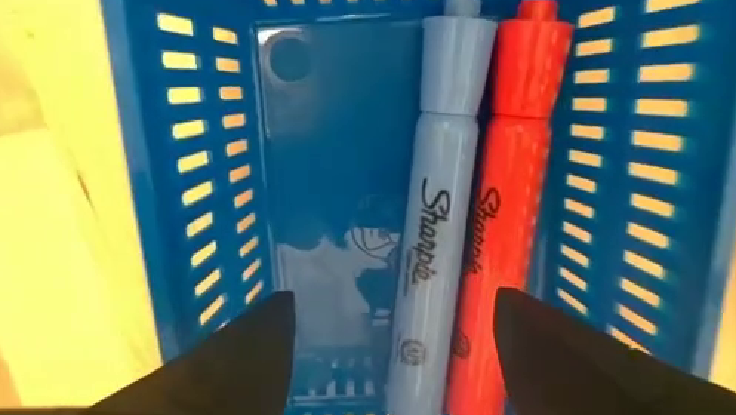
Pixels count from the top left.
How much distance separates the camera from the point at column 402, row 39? around 13.6 cm
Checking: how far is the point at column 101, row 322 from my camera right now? around 15.8 cm
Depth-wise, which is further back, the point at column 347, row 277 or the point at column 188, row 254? the point at column 347, row 277
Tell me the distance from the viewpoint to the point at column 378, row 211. around 14.8 cm
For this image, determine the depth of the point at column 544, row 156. around 13.2 cm
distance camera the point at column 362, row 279 around 15.3 cm
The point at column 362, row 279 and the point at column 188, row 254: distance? around 6.4 cm
